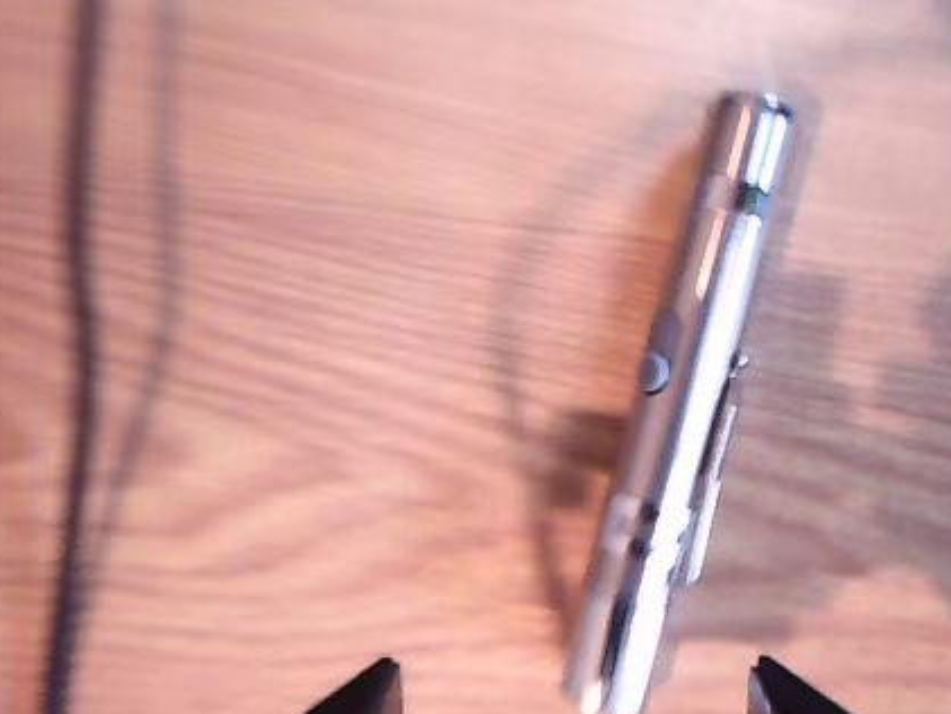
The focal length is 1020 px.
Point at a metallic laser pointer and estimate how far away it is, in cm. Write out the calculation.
Location: (658, 516)
Edges: (607, 713), (766, 96)
Apparent span = sqrt((766 - 607)^2 + (713 - 96)^2) = 637 px
Actual span: about 11.2 cm
Distance = focal length * actual span / apparent span = 1020 * 11.2 / 637 = 17.9 cm
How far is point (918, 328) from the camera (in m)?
0.183
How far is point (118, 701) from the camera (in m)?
0.224
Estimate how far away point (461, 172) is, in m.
0.199
